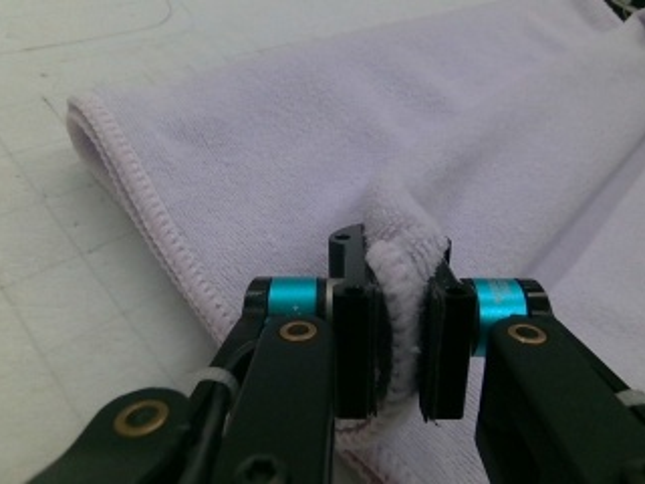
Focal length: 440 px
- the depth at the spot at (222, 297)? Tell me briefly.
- The range from the camera to the spot at (222, 297) is 97 millimeters.
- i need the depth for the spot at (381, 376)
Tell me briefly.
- Measured from the camera, the spot at (381, 376) is 89 millimeters away.
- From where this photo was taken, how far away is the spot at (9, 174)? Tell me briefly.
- The depth of the spot at (9, 174) is 138 millimeters.
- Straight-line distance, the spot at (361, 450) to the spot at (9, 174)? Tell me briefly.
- The Euclidean distance from the spot at (361, 450) to the spot at (9, 174) measures 131 millimeters.
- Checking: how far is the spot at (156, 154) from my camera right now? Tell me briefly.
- From the lens, the spot at (156, 154) is about 127 millimeters away.
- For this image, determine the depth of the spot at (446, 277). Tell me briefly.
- The z-distance from the camera to the spot at (446, 277) is 87 millimeters.
